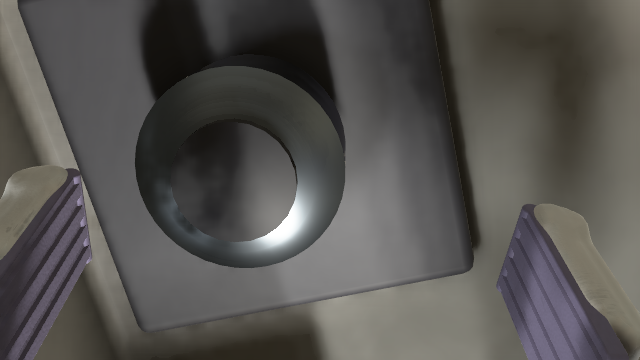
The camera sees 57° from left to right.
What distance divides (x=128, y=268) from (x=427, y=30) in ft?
0.441

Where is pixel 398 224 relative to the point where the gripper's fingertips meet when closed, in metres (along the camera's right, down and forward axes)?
(0.032, 0.005, 0.070)

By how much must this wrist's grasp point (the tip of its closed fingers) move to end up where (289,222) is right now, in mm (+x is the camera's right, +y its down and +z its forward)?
(-4, 1, 29)

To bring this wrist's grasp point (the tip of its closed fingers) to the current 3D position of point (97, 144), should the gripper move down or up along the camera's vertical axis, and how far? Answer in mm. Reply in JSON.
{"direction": "up", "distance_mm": 23}

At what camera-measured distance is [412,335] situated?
0.236 m

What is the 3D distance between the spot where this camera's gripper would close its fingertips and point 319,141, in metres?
0.032

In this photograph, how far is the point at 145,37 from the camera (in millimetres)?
190

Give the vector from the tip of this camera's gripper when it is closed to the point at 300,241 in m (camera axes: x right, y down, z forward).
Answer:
(-0.001, 0.007, 0.034)

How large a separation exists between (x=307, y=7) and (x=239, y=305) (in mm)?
109

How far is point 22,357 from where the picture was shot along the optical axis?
0.350ft

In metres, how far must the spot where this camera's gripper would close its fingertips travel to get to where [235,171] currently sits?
0.029

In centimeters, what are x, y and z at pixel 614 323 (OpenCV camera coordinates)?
(5.0, 2.5, 10.1)

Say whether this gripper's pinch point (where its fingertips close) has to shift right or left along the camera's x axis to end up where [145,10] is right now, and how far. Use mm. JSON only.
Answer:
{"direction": "left", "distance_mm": 51}

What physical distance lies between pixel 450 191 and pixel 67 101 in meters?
0.133

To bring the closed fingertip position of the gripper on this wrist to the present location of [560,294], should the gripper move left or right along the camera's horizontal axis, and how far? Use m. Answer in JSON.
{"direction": "right", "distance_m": 0.049}

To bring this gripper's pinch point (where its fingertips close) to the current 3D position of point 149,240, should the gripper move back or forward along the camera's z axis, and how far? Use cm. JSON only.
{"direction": "forward", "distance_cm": 7.6}

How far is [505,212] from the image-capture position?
21.8cm

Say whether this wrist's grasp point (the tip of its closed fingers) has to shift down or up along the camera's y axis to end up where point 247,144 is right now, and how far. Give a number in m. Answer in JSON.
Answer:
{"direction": "up", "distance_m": 0.020}

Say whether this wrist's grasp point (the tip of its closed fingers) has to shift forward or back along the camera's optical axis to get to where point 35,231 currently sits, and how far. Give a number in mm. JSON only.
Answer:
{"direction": "back", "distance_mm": 28}

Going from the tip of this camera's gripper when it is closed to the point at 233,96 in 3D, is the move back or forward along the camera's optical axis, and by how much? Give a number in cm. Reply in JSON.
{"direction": "forward", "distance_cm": 1.9}
